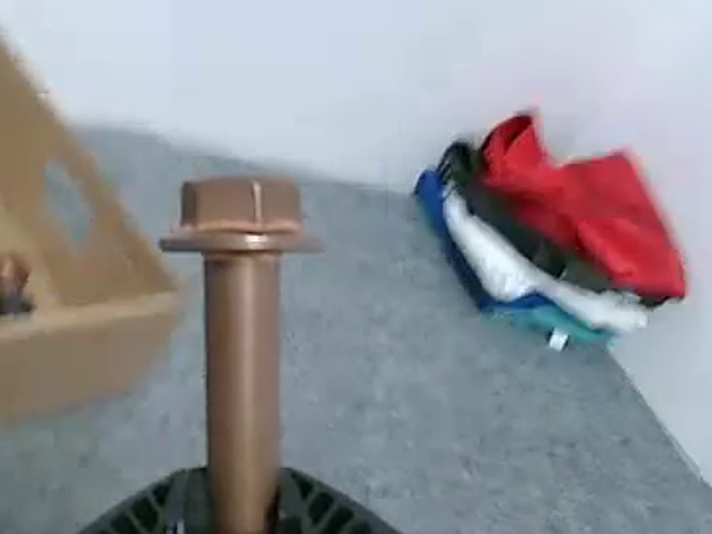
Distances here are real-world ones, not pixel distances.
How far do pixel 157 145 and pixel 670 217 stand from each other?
412 millimetres

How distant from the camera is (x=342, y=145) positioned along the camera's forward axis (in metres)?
0.664

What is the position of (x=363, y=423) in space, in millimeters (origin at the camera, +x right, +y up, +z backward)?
(5, -89, -493)

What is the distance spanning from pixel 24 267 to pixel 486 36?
38.5 centimetres

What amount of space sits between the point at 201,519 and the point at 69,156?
337 millimetres

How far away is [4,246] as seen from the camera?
42.2 cm

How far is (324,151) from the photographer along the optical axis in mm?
661

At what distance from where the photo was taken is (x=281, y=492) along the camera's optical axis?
0.377ft

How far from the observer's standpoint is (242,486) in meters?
0.115

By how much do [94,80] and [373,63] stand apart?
0.630 feet

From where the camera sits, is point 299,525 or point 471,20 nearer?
point 299,525

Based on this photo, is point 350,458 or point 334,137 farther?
point 334,137

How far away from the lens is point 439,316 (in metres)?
0.630

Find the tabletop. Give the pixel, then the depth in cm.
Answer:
(451, 441), 53.2 cm

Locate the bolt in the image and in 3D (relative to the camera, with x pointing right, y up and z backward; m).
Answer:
(240,382), at (-0.015, -0.015, -0.115)

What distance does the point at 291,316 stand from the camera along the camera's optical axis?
52.3 centimetres

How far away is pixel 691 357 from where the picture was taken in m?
0.708

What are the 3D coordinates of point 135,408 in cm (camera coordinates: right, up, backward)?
(-10.2, -6.5, -40.0)

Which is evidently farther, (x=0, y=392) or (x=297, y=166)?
(x=297, y=166)
